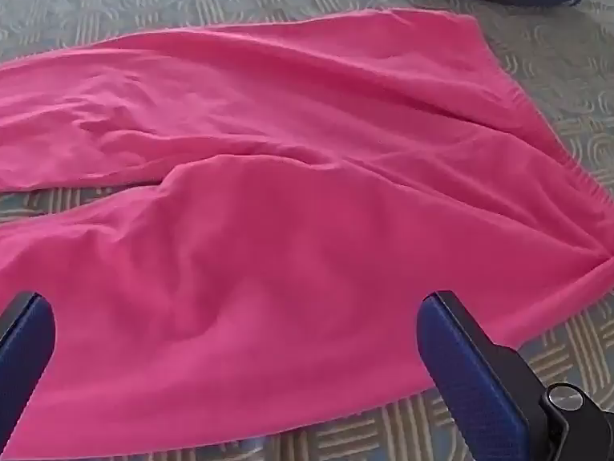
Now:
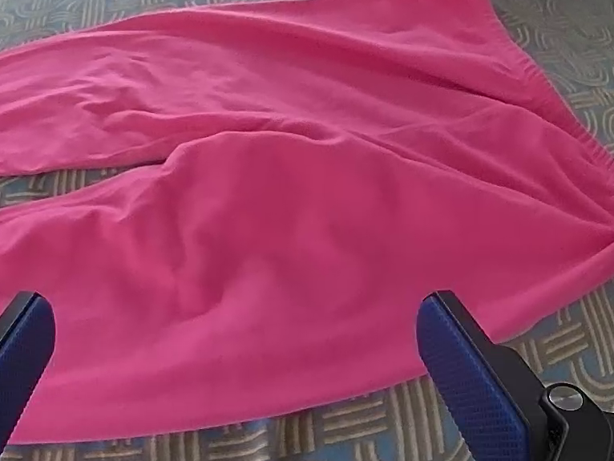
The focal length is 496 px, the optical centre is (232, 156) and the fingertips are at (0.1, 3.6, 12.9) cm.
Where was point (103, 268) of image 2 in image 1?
[99, 288]
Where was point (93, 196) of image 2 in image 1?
[89, 215]
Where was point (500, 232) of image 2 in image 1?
[488, 257]
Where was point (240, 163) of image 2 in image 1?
[236, 186]
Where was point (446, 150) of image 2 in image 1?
[436, 176]
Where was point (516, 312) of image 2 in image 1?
[503, 334]
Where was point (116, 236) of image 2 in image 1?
[112, 256]
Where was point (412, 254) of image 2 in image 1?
[403, 277]
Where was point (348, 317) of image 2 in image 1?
[342, 338]
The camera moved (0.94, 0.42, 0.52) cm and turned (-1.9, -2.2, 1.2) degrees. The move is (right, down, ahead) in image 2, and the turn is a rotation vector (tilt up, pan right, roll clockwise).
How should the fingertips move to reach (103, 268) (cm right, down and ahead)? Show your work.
In image 1: (99, 288)
Lens distortion: small
With the camera's turn undone = (99, 288) rotated by (1.9, 2.2, -1.2) degrees = (123, 272)
Parallax in x = 123 - 103 = 20 px
Pixels from centre = 123 - 232 = -109 px
Depth = (focal length × move right - pixels from centre × move ahead) / parallax = (496 × 0.94 - (-109) × 0.52) / 20 = (466.24 - (-56.68)) / 20 = 522.92 / 20 = 26.1 cm
Right of the camera ≈ -7.1 cm
Down from the camera ≈ 6.2 cm
From the fingertips = (right, down, depth) - fingertips = (-7.1, 6.2, 26.1) - (0.1, 3.6, 12.9) = (-7.2, 2.6, 13.2) cm
If I closed now, would that point be between the fingertips? no
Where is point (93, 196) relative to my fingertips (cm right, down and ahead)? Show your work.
In image 1: (89, 215)
Lens distortion: small
With the camera's turn undone = (89, 215) rotated by (1.9, 2.2, -1.2) degrees = (111, 201)
Parallax in x = 111 - 93 = 18 px
Pixels from centre = 111 - 232 = -121 px
Depth = (focal length × move right - pixels from centre × move ahead) / parallax = (496 × 0.94 - (-121) × 0.52) / 18 = (466.24 - (-62.92)) / 18 = 529.16 / 18 = 29.4 cm
Right of the camera ≈ -8.5 cm
Down from the camera ≈ 2.4 cm
From the fingertips = (right, down, depth) - fingertips = (-8.5, 2.4, 29.4) - (0.1, 3.6, 12.9) = (-8.6, -1.2, 16.5) cm
If I closed now, would that point be between the fingertips? no
